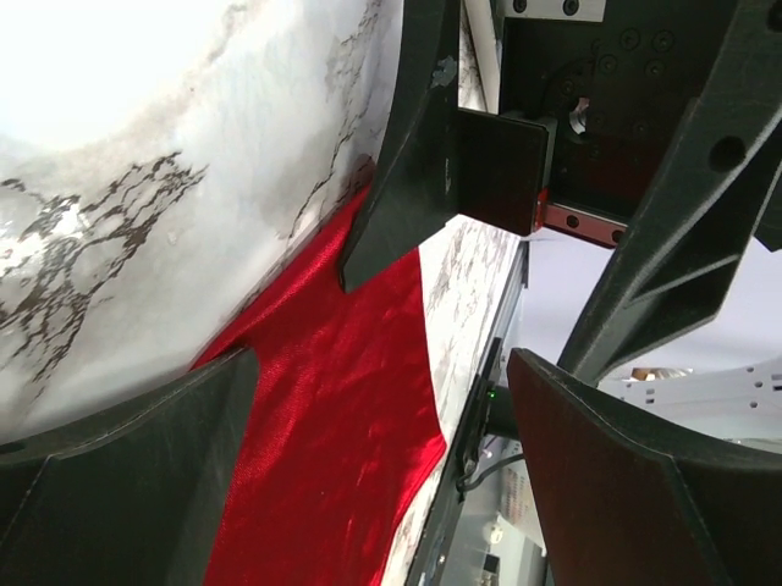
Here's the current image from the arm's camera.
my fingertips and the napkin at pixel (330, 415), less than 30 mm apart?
no
